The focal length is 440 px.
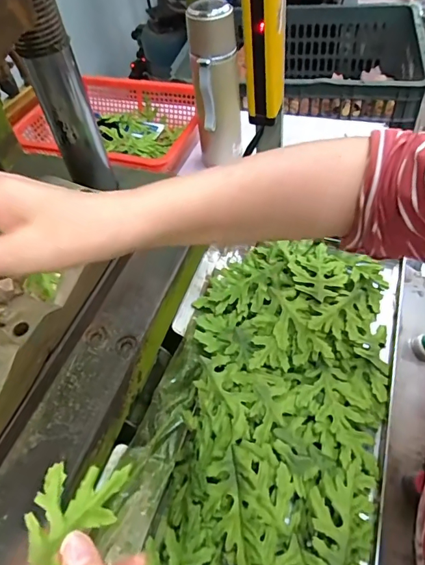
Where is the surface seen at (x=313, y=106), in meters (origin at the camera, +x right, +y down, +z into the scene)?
(0.235, -0.410, 0.977)

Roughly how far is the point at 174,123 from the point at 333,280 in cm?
44.8

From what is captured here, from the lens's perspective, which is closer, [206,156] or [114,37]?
[206,156]

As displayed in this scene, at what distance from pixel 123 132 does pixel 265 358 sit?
0.500 meters

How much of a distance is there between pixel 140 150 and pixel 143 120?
13.8 cm

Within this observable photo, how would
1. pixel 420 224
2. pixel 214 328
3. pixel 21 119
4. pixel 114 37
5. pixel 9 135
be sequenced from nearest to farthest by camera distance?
pixel 420 224, pixel 214 328, pixel 9 135, pixel 21 119, pixel 114 37

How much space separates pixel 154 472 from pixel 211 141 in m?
0.481

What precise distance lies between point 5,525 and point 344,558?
10.13 inches

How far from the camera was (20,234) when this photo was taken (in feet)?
0.784

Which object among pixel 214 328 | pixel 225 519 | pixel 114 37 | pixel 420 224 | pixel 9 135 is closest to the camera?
pixel 420 224

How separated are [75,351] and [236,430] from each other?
6.63 inches

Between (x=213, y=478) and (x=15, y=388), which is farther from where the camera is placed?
(x=213, y=478)

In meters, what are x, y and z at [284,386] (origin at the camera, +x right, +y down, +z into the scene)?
(0.074, 0.105, 0.461)

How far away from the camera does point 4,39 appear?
252 millimetres

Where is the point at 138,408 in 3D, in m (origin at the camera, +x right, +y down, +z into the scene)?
(-0.074, 0.125, 0.452)

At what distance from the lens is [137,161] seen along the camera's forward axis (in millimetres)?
603

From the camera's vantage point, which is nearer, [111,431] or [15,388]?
[15,388]

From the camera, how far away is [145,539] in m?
0.411

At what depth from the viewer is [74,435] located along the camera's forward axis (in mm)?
364

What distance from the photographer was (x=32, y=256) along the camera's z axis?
240mm

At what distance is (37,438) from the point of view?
364 millimetres

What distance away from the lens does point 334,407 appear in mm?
436

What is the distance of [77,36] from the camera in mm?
1702
